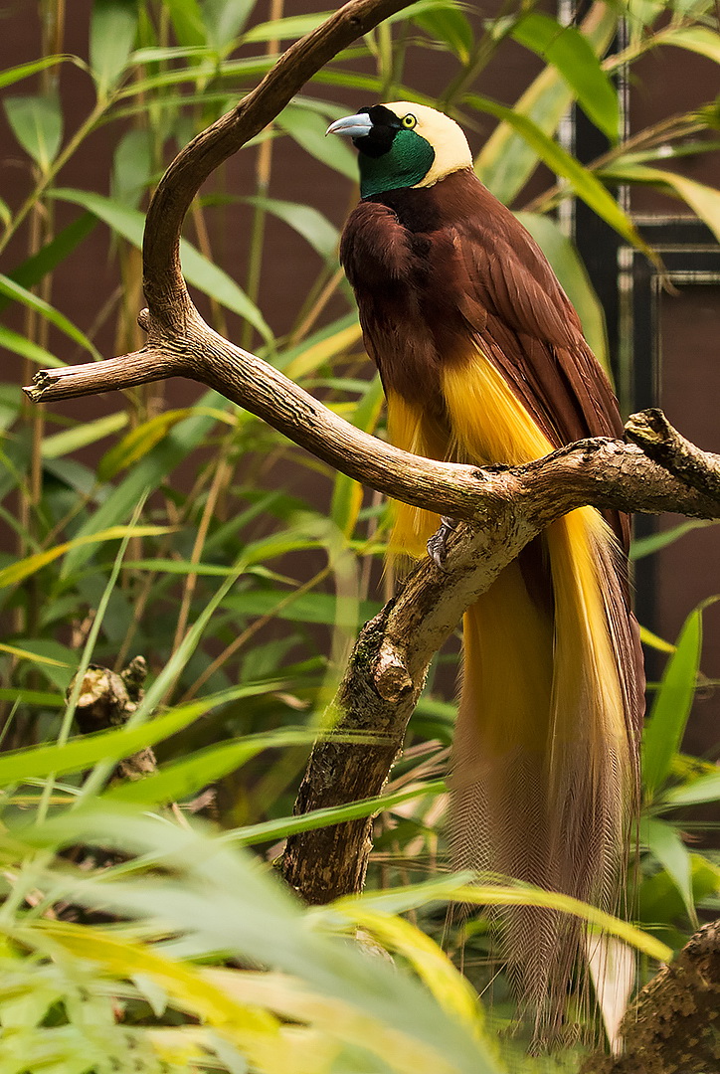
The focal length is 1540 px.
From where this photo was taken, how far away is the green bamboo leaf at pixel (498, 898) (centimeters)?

Maybe 75.5 centimetres.

